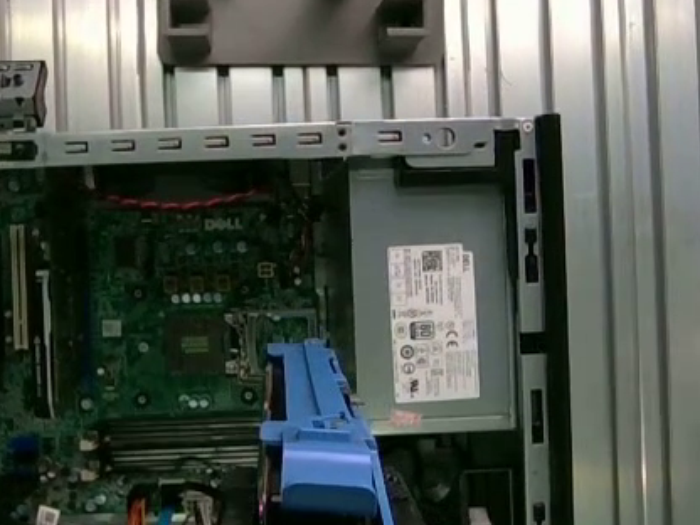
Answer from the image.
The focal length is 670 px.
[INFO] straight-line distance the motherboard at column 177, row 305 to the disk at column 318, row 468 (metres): 0.35
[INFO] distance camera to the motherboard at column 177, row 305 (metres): 0.46
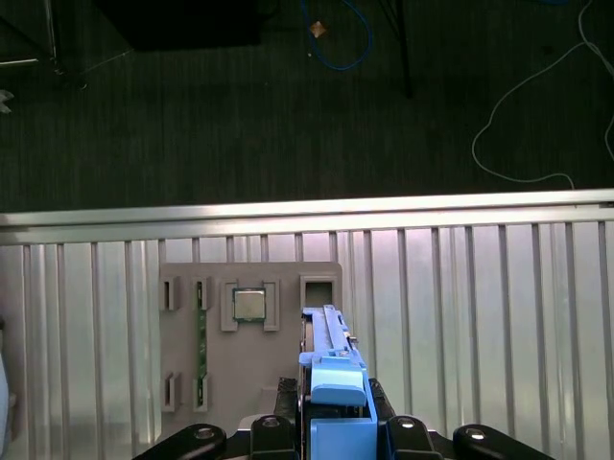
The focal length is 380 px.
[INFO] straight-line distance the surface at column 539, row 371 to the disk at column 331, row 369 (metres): 0.42
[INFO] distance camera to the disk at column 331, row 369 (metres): 0.13
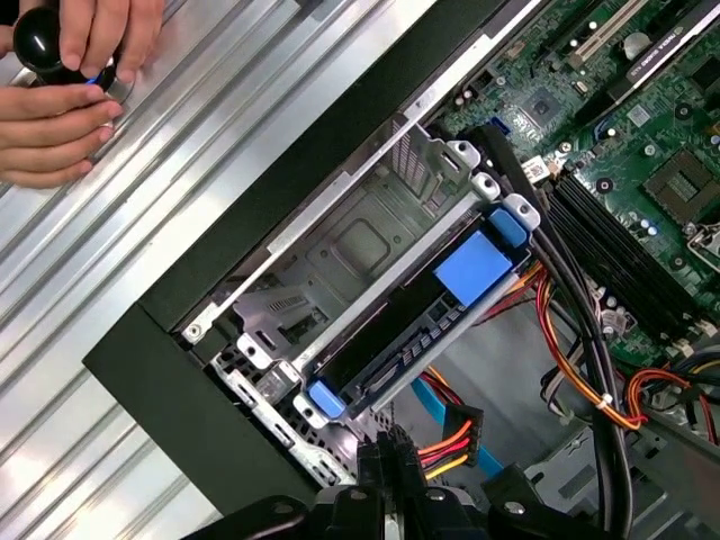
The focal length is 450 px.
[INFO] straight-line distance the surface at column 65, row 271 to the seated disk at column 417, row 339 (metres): 0.32
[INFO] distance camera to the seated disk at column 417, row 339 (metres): 0.19
